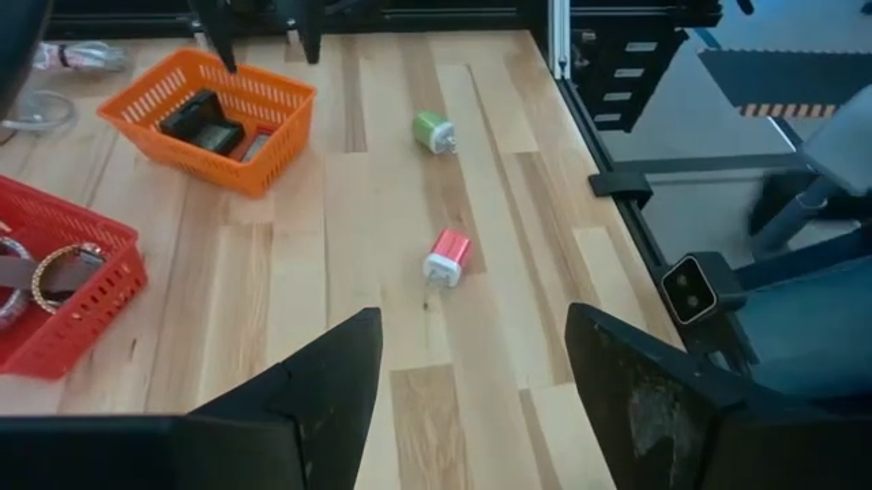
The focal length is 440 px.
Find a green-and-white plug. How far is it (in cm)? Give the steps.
Position in the image: (435, 132)
Edges: (413, 132), (454, 132)
Apparent span = 454 - 413 = 41 px
Actual span ≈ 4.2 cm
Depth = focal length · actual span / apparent span = 440 · 4.2 / 41 = 45.1 cm
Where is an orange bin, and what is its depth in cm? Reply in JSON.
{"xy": [211, 116], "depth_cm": 42.9}
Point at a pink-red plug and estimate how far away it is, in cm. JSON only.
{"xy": [447, 256], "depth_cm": 34.4}
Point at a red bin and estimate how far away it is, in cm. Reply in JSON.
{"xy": [61, 285], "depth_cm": 31.7}
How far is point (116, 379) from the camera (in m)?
0.30
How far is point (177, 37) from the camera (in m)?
0.53
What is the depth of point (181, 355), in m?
0.32
